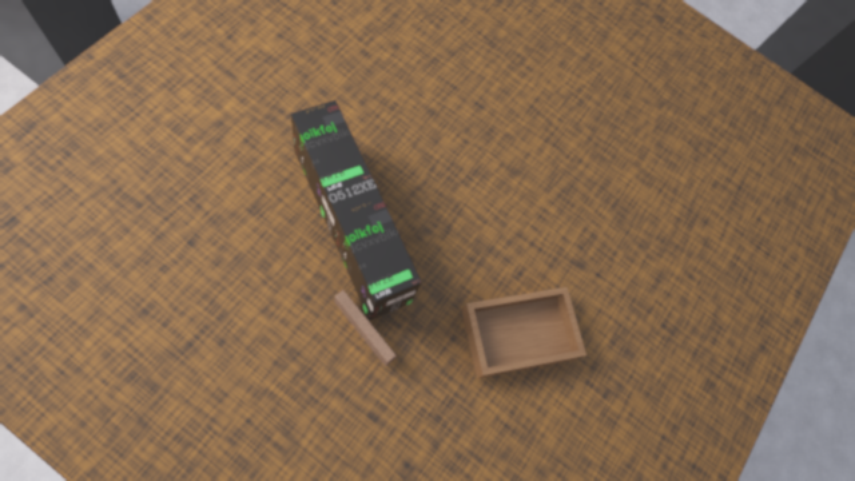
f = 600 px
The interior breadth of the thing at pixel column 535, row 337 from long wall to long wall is 0.073 metres.
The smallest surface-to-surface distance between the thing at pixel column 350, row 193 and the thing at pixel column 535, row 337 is 0.066 metres.
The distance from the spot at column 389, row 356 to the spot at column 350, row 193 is 0.194 metres.
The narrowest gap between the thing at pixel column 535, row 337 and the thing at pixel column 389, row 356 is 0.097 metres.
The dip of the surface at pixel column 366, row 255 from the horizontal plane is 0°.
